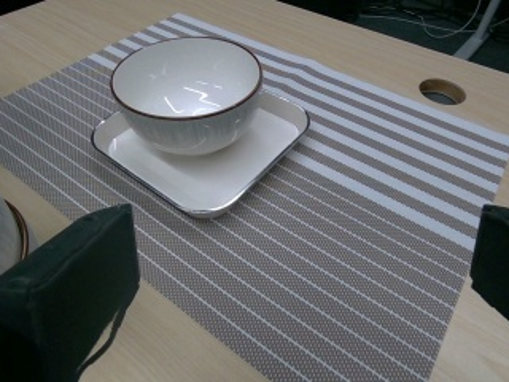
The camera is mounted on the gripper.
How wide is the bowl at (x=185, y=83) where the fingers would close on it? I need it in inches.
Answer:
Looks like 4.3 inches.
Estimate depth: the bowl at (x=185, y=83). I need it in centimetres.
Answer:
The bowl at (x=185, y=83) sits about 30.7 centimetres away.
